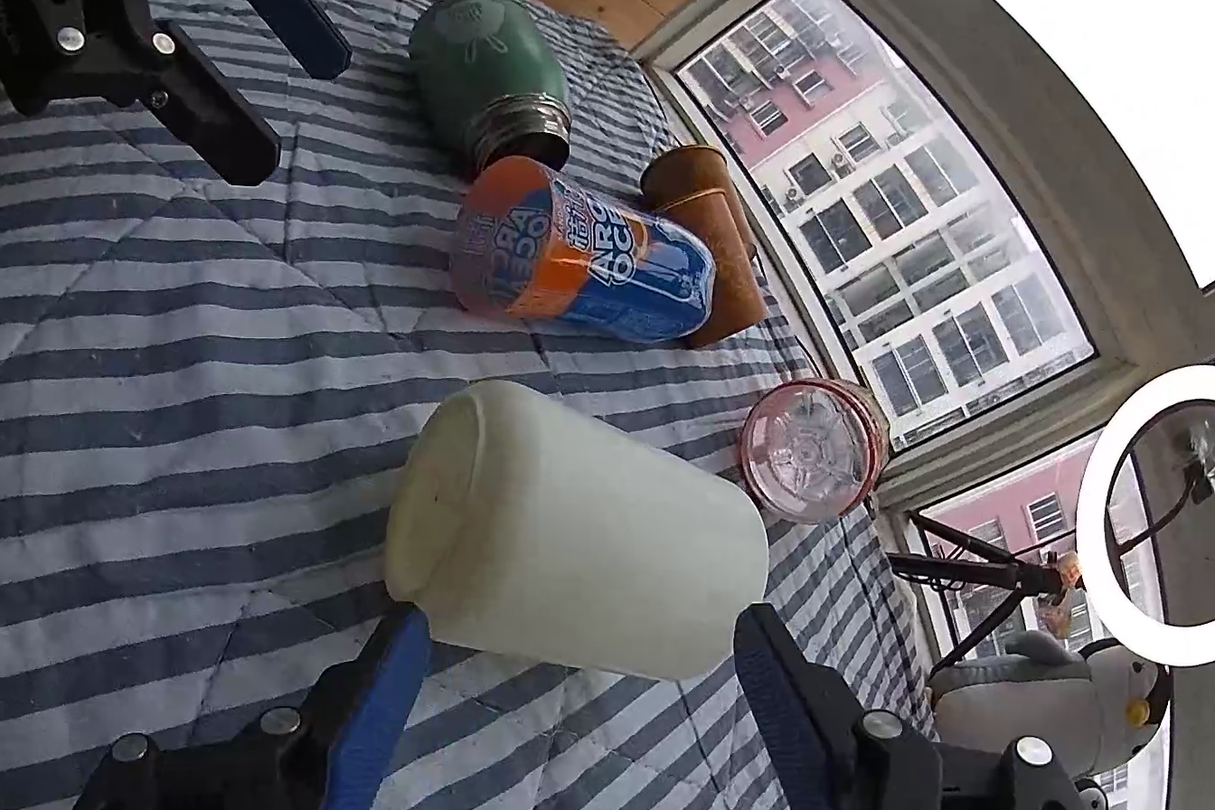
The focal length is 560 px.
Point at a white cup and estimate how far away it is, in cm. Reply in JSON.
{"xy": [578, 540], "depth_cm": 12.6}
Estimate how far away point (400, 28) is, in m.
0.28
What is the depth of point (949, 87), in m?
0.42
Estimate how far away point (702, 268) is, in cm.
25.8
